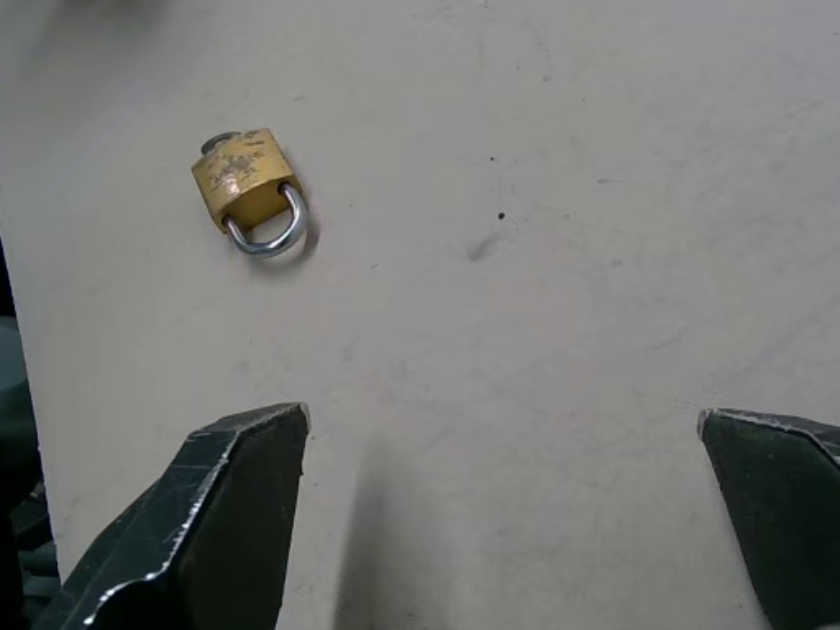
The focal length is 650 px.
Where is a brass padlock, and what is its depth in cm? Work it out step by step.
Location: (243, 174)
Opposite edges: (211, 212), (293, 171)
Size in the image = sqrt((293 - 211)^2 + (212 - 171)^2) = 92 px
Real size: about 2.2 cm
Depth = focal length * real size / size in the image = 650 * 2.2 / 92 = 15.5 cm
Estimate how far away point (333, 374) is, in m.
0.141
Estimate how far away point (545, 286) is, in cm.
14.0
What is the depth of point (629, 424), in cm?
12.1
